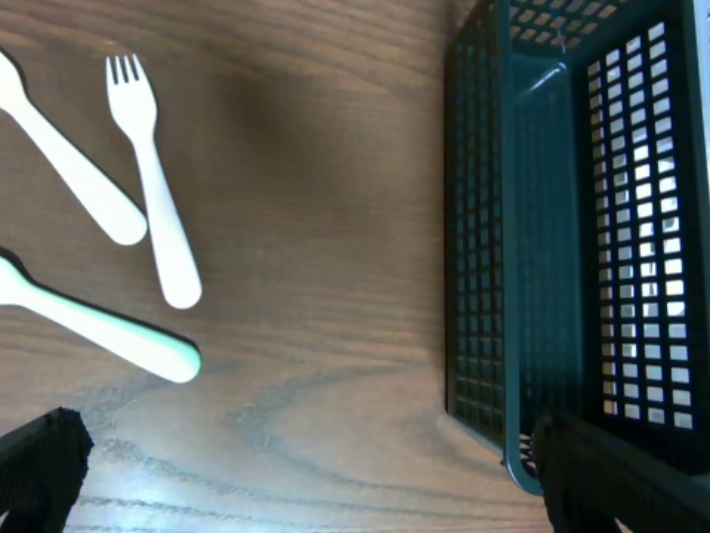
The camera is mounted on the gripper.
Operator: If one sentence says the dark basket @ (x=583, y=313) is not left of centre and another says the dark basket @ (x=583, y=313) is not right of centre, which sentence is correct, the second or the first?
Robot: The first
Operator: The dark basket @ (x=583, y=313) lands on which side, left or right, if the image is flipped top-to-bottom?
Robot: Right
